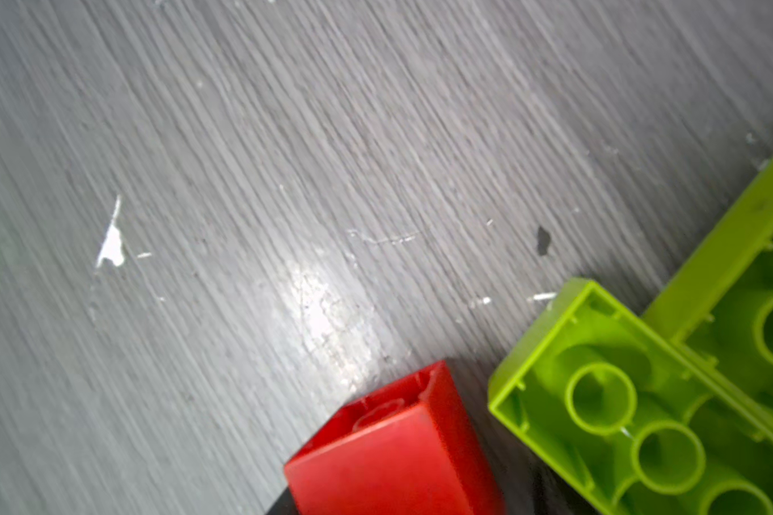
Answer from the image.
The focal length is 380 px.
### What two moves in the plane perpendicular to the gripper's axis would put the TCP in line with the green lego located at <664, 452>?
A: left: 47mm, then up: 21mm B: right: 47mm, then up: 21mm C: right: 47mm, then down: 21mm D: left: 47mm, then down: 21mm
B

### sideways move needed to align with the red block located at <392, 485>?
left: 7mm

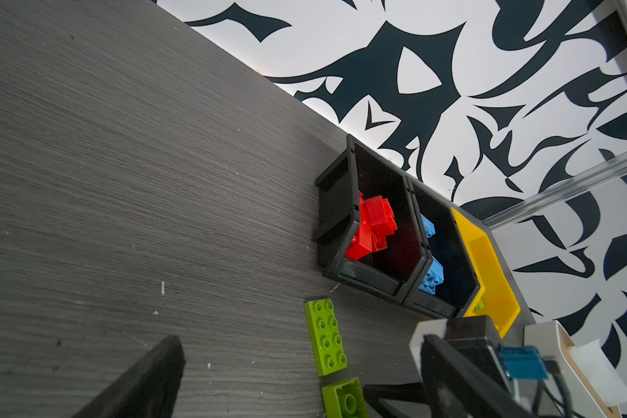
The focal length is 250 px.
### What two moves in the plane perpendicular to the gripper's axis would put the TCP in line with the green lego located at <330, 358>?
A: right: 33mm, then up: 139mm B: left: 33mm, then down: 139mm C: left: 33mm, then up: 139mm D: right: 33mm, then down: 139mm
D

